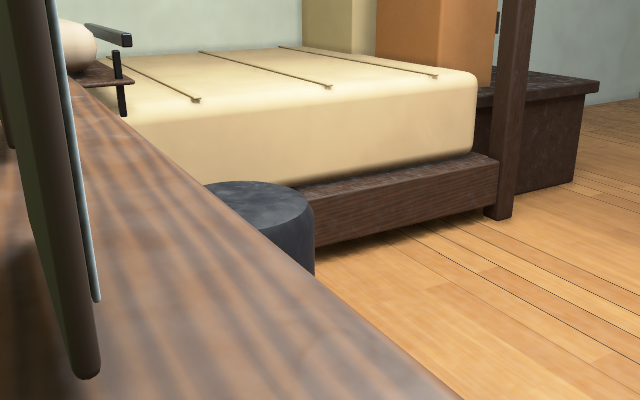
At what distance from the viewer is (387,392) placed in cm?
21.8

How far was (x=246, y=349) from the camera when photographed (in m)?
0.245

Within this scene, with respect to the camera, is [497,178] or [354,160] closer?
[354,160]

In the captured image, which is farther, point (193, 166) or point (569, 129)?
point (569, 129)

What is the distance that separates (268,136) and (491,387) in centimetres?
108.1

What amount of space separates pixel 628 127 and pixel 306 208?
3856mm

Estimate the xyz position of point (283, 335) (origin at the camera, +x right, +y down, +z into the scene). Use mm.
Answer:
(-16, 59, 254)

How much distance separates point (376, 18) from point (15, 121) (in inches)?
112.88

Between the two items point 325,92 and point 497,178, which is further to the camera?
point 497,178

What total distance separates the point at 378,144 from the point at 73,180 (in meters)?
2.131

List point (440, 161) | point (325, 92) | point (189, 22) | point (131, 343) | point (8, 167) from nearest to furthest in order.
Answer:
1. point (131, 343)
2. point (8, 167)
3. point (325, 92)
4. point (440, 161)
5. point (189, 22)

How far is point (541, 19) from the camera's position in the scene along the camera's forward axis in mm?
4560

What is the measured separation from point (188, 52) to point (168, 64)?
0.520m

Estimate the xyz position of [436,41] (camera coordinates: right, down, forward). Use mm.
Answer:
(516, -702, 2600)

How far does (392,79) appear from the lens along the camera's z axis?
7.572 ft

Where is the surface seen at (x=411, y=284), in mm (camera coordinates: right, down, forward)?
(324, 299, 2076)

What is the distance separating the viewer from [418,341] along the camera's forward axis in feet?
5.719

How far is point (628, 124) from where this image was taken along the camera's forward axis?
4434 mm

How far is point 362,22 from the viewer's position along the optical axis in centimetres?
311.7

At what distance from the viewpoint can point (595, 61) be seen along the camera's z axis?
5.026 meters

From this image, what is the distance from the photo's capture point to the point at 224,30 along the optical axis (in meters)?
3.340

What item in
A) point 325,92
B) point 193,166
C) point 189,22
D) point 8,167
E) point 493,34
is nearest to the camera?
point 8,167

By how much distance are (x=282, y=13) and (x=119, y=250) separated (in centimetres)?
334.6
